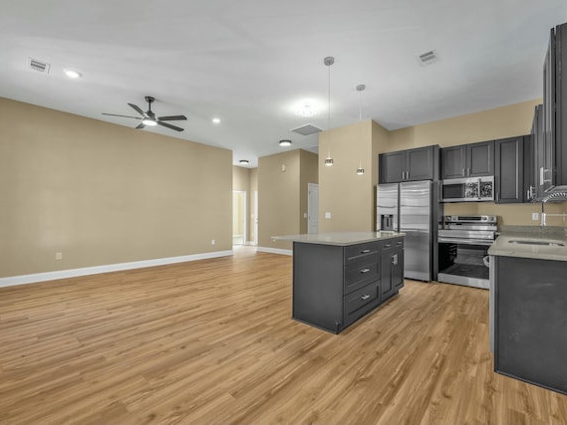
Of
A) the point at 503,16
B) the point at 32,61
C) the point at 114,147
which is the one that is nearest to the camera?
the point at 503,16

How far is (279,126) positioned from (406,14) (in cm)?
341

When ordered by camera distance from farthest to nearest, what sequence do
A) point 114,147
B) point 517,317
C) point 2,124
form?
point 114,147
point 2,124
point 517,317

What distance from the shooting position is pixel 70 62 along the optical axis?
127 inches

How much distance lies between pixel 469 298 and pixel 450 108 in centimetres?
319

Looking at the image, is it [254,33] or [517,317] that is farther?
[254,33]

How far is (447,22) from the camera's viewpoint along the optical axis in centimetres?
265

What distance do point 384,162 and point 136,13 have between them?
456 centimetres

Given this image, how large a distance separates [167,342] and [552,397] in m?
2.86

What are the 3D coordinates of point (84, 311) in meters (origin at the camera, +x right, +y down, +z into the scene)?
(-2.45, 1.21, 3.18)

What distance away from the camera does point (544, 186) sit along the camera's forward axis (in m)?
2.26

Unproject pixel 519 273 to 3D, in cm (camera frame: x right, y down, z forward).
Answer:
(165, 43, 190)

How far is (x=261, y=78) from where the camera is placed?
12.0ft

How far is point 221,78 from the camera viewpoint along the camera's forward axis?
3.65m

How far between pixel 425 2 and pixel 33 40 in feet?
13.1

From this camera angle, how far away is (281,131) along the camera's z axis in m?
6.05

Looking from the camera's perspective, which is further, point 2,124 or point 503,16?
point 2,124

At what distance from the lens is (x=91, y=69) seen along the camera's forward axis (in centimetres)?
339

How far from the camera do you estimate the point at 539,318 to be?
1827mm

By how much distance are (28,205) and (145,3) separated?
419 cm

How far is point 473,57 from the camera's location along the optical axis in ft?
10.6

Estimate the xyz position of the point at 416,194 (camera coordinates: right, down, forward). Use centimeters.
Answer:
(233, -32, 473)

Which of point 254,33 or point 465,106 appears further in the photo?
point 465,106
